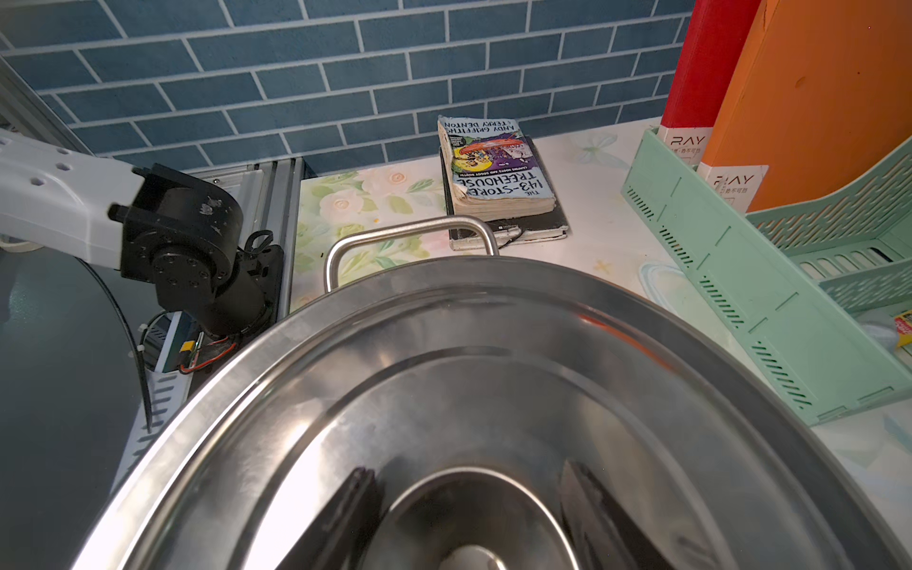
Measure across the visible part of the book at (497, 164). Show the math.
Actual size ≈ 13.9 cm
Edges: (444, 171), (537, 159)
Size in the image = √((537 - 444)² + (171 - 159)²) = 94 px
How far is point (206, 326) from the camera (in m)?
0.318
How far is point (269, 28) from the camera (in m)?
0.422
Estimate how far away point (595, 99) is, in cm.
58.2
